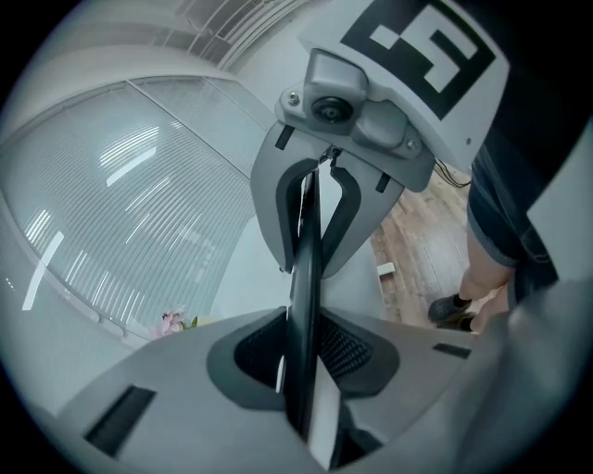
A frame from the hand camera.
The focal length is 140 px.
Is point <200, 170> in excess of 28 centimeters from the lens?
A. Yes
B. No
A

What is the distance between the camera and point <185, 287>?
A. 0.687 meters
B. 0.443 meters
B

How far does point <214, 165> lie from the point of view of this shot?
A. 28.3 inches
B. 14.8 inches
A

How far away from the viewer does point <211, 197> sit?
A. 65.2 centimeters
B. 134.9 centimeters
A

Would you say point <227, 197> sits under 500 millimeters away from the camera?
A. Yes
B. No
B

